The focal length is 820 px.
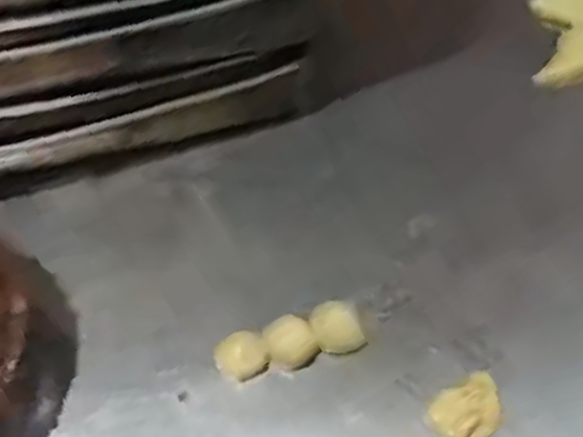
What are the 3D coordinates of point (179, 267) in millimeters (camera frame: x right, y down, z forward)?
(-79, 34, 579)

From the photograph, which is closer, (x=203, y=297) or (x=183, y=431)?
(x=183, y=431)

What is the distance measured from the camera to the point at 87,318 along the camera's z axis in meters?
0.556

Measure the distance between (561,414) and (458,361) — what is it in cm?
7.2

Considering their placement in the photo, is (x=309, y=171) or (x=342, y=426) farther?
(x=309, y=171)

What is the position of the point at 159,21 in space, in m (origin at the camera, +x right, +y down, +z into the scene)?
(-0.082, -0.124, 0.521)

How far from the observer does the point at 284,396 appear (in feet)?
1.732

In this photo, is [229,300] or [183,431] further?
[229,300]

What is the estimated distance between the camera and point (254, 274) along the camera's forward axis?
1.905 feet

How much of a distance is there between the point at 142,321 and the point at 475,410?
23.0 centimetres

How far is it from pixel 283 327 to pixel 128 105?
191 mm

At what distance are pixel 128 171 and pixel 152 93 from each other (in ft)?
0.195

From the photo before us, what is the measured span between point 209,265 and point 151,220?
53 millimetres

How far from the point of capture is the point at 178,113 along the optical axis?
0.589 metres

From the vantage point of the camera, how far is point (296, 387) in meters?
0.529

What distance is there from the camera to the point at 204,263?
22.89 inches

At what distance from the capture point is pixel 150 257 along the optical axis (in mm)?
578

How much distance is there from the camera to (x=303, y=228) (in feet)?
1.922

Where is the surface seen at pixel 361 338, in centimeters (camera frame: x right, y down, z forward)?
(4.6, 7.9, 53.4)

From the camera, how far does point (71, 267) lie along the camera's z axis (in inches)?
22.17

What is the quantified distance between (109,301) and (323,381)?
0.516 feet
